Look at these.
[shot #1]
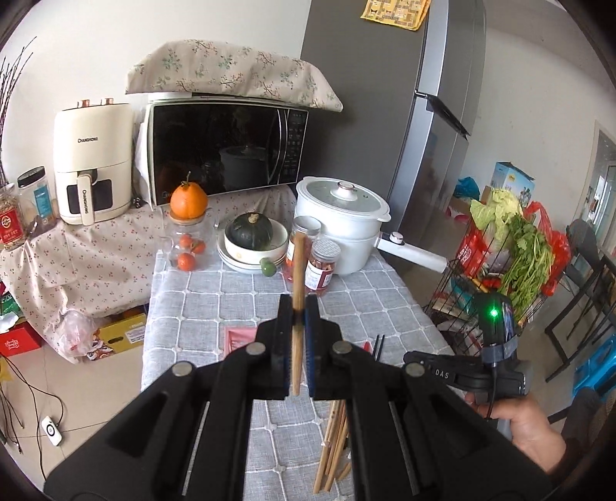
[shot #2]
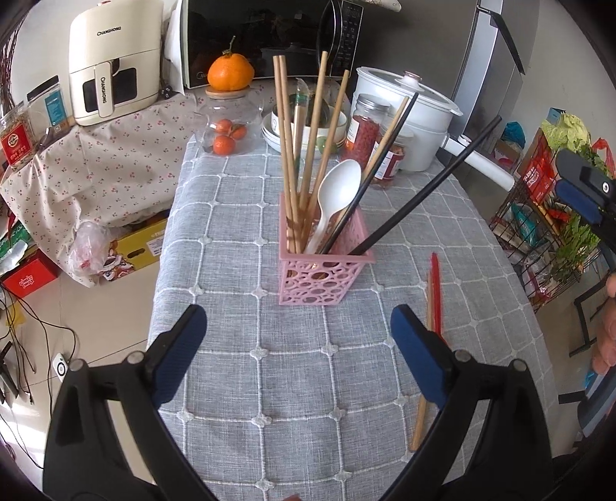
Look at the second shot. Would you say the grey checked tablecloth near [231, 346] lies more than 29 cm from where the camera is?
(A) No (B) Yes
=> A
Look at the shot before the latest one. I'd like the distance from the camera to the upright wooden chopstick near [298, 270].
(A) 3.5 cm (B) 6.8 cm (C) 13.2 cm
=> C
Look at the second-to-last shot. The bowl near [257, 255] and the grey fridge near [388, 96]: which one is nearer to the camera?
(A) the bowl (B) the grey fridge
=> A
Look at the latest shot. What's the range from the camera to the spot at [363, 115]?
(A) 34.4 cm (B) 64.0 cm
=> A
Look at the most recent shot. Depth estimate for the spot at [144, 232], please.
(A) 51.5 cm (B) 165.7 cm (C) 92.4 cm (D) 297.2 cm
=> A
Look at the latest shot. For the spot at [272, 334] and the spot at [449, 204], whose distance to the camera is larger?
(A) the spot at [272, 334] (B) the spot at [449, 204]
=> B
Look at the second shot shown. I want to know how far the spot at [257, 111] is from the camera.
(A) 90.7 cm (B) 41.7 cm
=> B
